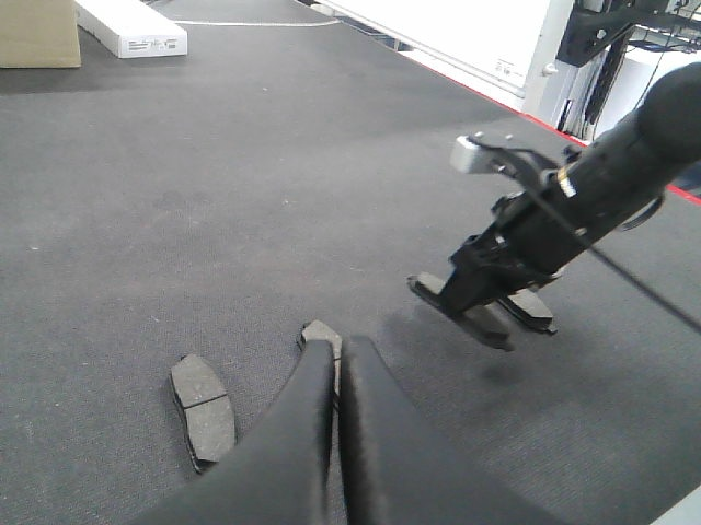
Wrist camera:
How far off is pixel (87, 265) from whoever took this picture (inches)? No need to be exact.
Pixel (87, 265) sits about 20 inches away.
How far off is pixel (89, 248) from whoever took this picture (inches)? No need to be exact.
Pixel (89, 248) sits about 21 inches away.
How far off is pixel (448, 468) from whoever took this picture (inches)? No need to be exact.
Pixel (448, 468) sits about 3 inches away.
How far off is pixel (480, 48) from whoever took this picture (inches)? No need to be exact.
Pixel (480, 48) sits about 47 inches away.
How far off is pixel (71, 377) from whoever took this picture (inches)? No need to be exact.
Pixel (71, 377) sits about 16 inches away.
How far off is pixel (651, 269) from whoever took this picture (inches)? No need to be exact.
Pixel (651, 269) sits about 26 inches away.
